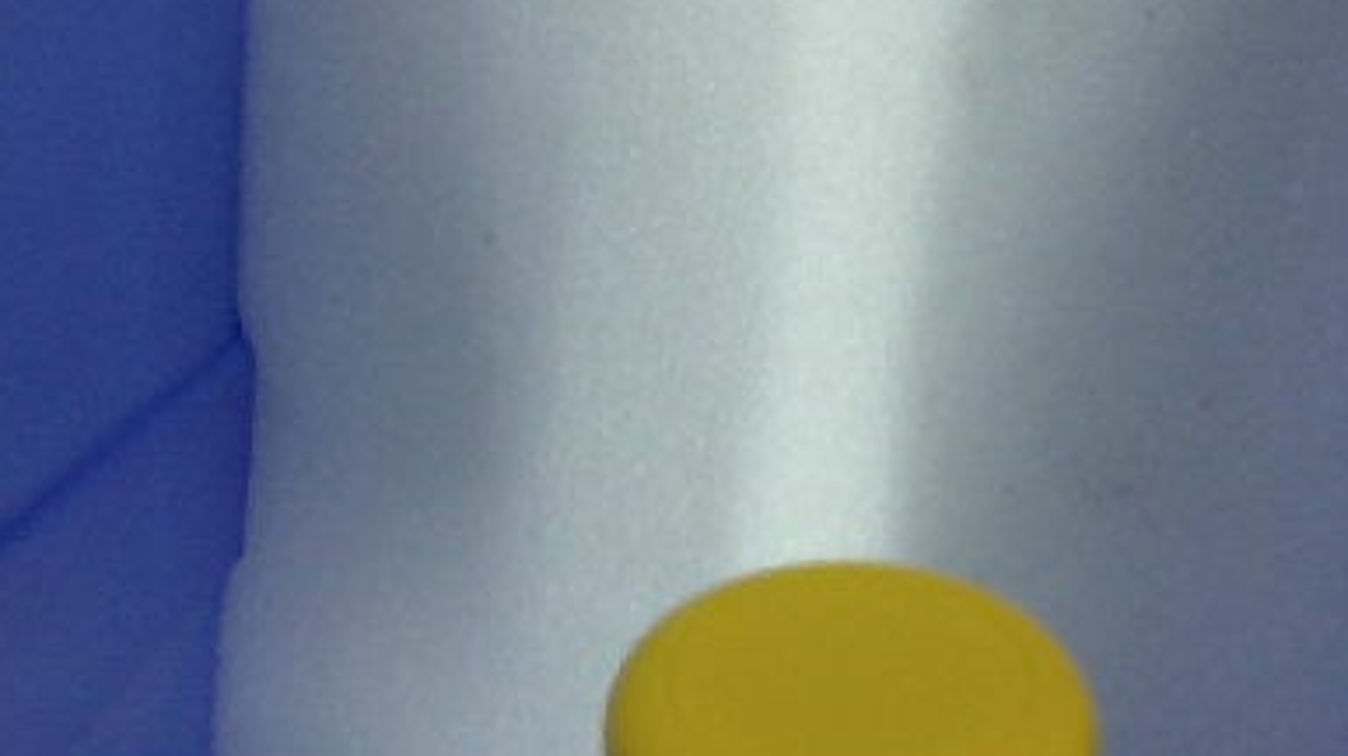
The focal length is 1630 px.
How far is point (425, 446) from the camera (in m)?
0.23
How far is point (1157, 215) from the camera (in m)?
0.22
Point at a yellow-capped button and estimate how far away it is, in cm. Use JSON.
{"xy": [856, 740], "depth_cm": 13.6}
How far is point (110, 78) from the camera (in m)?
0.17
